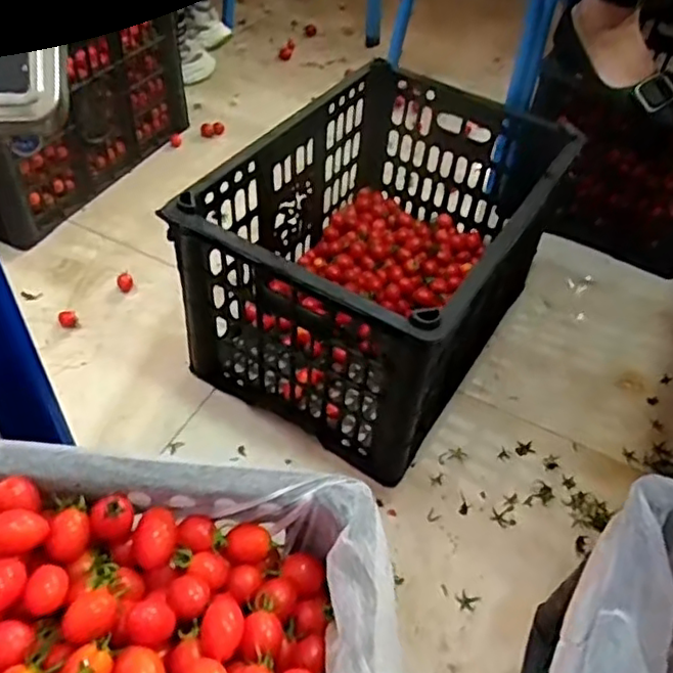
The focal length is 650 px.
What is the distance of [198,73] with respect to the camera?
1.326 m

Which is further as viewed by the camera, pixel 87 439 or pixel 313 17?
pixel 313 17

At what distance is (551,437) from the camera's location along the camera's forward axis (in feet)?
2.800

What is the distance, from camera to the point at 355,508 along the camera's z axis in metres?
0.384

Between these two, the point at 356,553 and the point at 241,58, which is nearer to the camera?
the point at 356,553

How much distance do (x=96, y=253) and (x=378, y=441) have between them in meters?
0.552

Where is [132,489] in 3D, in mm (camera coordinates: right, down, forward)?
(-124, 93, 397)

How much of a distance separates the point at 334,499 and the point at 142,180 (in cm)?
89.3

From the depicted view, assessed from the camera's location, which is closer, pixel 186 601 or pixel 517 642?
pixel 186 601

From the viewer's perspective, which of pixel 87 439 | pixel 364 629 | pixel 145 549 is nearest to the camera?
pixel 364 629

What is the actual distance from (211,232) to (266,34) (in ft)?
3.319

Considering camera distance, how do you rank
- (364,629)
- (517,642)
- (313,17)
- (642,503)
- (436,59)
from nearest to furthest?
1. (364,629)
2. (642,503)
3. (517,642)
4. (436,59)
5. (313,17)

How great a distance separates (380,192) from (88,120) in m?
0.481

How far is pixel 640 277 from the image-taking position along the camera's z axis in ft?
3.399

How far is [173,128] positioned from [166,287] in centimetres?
40.2

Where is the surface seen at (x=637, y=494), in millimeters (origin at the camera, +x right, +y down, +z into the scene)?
(235, 123, 509)

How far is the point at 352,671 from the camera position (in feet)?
1.059

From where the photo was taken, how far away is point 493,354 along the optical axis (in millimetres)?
938

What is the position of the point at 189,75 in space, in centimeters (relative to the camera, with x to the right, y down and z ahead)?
(-29.6, -52.7, 131.8)

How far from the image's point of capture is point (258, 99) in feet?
4.348

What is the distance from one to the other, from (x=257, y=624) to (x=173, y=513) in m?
0.088

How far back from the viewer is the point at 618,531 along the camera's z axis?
51.2 centimetres

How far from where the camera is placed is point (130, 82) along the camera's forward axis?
108.6 cm
